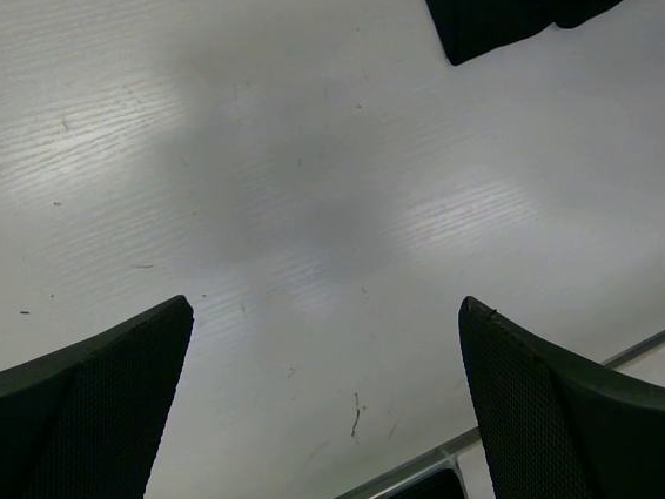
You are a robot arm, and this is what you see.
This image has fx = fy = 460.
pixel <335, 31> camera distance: 27.2 cm.
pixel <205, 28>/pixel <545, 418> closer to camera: Pixel <545, 418>.
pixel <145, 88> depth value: 25.5 cm.
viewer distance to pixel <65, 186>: 25.8 cm.
